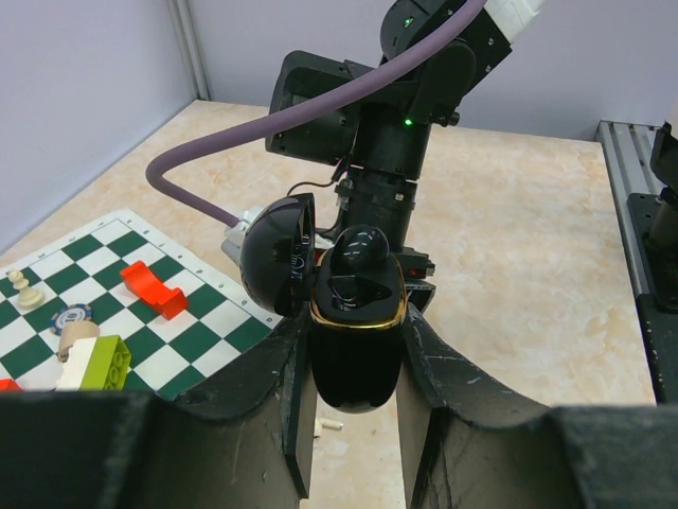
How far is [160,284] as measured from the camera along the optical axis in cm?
48.1

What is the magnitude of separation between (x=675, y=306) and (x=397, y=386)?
1.440 ft

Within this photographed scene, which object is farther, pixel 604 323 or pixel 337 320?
pixel 604 323

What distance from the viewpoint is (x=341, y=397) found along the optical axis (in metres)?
0.113

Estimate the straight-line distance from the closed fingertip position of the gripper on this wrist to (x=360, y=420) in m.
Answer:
0.254

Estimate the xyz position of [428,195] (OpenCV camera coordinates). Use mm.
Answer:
(118, -78, 602)

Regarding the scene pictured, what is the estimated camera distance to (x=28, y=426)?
0.110 feet

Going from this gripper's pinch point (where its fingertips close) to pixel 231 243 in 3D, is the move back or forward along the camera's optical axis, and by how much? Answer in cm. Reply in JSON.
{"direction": "forward", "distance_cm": 16.6}

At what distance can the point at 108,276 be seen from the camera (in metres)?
0.515

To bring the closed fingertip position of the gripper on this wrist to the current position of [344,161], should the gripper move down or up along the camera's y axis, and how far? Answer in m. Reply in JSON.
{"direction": "up", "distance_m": 0.087}

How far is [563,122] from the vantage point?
74.9cm

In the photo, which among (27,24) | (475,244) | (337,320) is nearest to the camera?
(337,320)

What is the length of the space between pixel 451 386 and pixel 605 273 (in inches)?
19.03

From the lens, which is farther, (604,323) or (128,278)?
(128,278)

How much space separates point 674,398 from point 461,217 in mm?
287

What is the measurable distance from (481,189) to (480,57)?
335 mm

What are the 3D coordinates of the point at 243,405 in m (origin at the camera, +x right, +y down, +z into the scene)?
(-0.015, 0.023, 0.070)

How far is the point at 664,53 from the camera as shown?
0.642m

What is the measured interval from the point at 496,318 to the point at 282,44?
0.621 m

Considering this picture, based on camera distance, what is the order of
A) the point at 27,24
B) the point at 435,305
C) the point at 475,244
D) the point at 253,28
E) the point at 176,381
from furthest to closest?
the point at 253,28 → the point at 27,24 → the point at 475,244 → the point at 435,305 → the point at 176,381

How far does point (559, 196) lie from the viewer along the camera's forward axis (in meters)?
0.589

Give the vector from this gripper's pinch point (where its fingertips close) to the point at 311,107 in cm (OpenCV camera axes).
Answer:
(-2.1, -10.5, 11.7)

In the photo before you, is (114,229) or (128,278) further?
(114,229)

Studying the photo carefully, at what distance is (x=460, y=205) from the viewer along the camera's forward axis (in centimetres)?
58.3

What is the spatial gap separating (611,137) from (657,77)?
10.4 centimetres

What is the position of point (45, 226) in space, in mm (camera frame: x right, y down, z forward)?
(-376, -36, 594)

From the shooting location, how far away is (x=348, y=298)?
0.345ft
